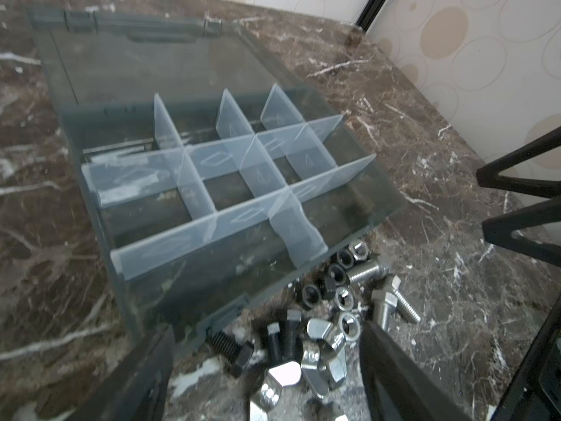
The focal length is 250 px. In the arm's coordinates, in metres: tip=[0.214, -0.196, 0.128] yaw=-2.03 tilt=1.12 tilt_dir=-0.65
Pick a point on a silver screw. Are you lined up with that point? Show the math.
Silver screw: at (409, 313)
Going straight down, the gripper lands at: (200, 366)
Gap right in the image ≈ 0.206 m
Gap up in the image ≈ 0.045 m
Image right, in the arm's axes = (cos(yaw), sin(yaw)) = (cos(-2.03), sin(-2.03)) = (-0.443, -0.896)
Image up, in the arm's axes = (-sin(yaw), cos(yaw)) = (0.896, -0.443)
Move = gap right × image right + gap up × image up = 0.206 × (-0.443, -0.896) + 0.045 × (0.896, -0.443) = (-0.051, -0.205) m
Target = tip + move = (0.214, -0.196) + (-0.051, -0.205) = (0.163, -0.401) m
Distance to move = √((-0.051)² + (-0.205)²) = 0.211 m
Lined up (within 0.02 m)? 0.211 ≥ 0.02, so no
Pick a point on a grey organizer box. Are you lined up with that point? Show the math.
Grey organizer box: at (231, 181)
Going straight down, the gripper lands at: (200, 366)
Gap right in the image ≈ 0.011 m
Gap up in the image ≈ 0.164 m
Image right, in the arm's axes = (cos(yaw), sin(yaw)) = (cos(-2.03), sin(-2.03)) = (-0.443, -0.896)
Image up, in the arm's axes = (-sin(yaw), cos(yaw)) = (0.896, -0.443)
Move = gap right × image right + gap up × image up = 0.011 × (-0.443, -0.896) + 0.164 × (0.896, -0.443) = (0.142, -0.083) m
Target = tip + move = (0.214, -0.196) + (0.142, -0.083) = (0.356, -0.279) m
Distance to move = √(0.142² + (-0.083)²) = 0.164 m
Lined up (within 0.02 m)? 0.164 ≥ 0.02, so no
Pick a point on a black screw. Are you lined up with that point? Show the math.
Black screw: at (273, 329)
Going straight down, the gripper lands at: (200, 366)
Gap right in the image ≈ 0.052 m
Gap up in the image ≈ 0.023 m
Image right, in the arm's axes = (cos(yaw), sin(yaw)) = (cos(-2.03), sin(-2.03)) = (-0.443, -0.896)
Image up, in the arm's axes = (-sin(yaw), cos(yaw)) = (0.896, -0.443)
Move = gap right × image right + gap up × image up = 0.052 × (-0.443, -0.896) + 0.023 × (0.896, -0.443) = (-0.002, -0.057) m
Target = tip + move = (0.214, -0.196) + (-0.002, -0.057) = (0.212, -0.253) m
Distance to move = √((-0.002)² + (-0.057)²) = 0.057 m
Lined up (within 0.02 m)? 0.057 ≥ 0.02, so no
